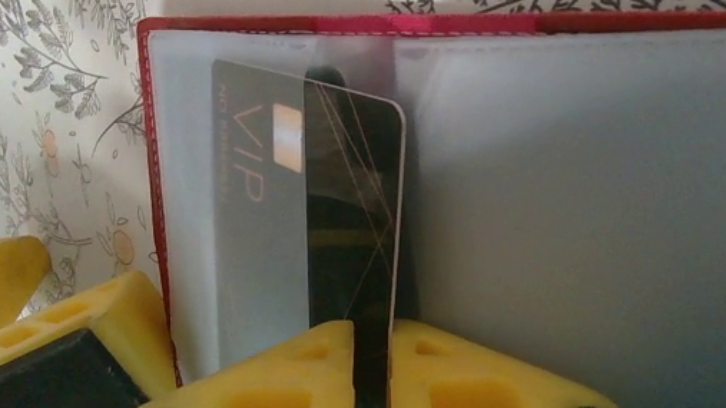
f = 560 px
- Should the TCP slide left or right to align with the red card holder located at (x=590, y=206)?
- right
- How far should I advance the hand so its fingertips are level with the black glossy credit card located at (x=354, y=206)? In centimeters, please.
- 1.2 centimeters
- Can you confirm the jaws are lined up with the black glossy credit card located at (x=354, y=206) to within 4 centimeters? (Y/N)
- Y
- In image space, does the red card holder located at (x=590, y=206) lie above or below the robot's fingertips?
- above
